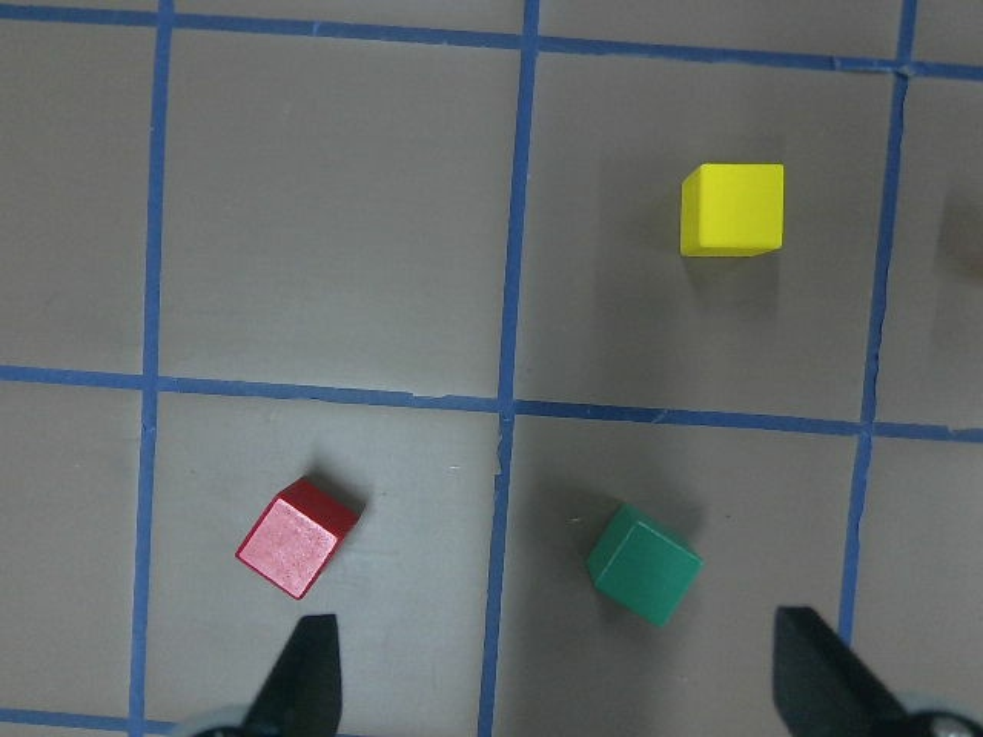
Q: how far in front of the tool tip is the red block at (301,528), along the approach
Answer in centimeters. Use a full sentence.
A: Ignoring sideways offset, the red block at (301,528) is ahead of the fingertips along the tool axis by 26.2 cm.
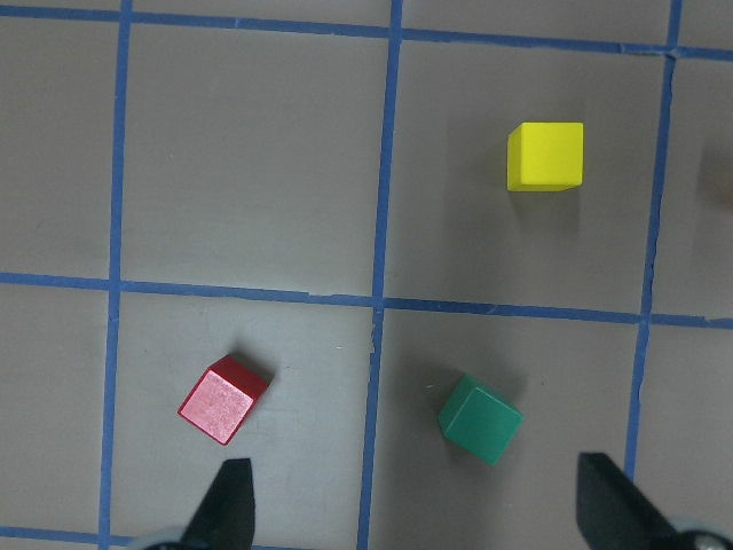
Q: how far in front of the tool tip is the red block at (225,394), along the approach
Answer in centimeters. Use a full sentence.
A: Ignoring sideways offset, the red block at (225,394) is ahead of the fingertips along the tool axis by 26.6 cm.
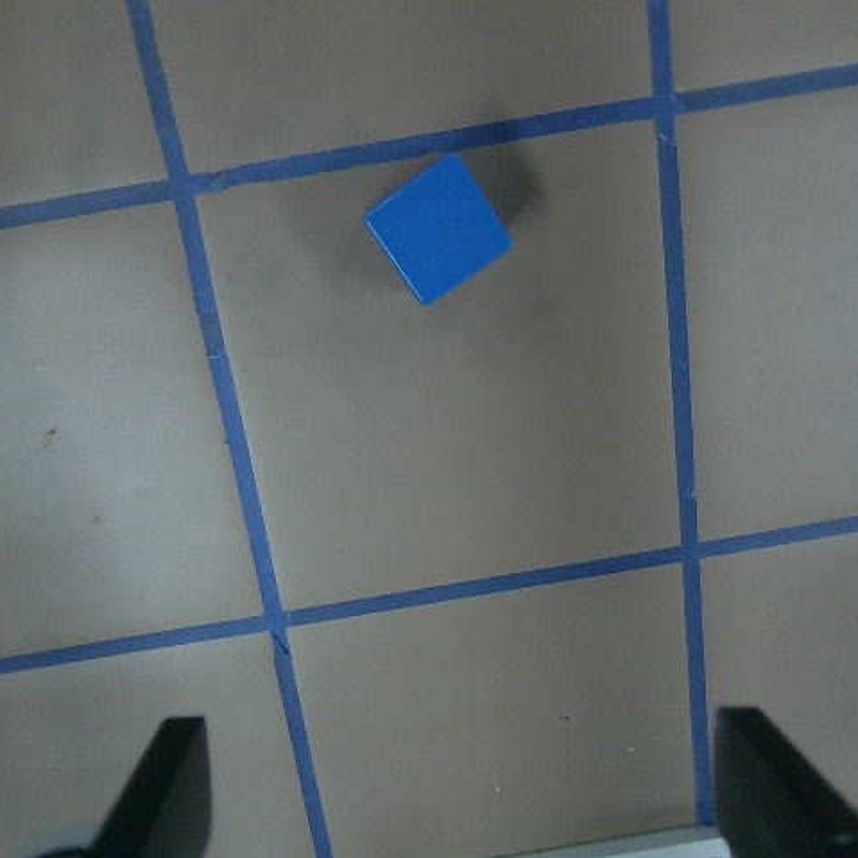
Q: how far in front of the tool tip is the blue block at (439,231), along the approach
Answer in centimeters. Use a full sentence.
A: Ignoring sideways offset, the blue block at (439,231) is ahead of the fingertips along the tool axis by 22.2 cm.
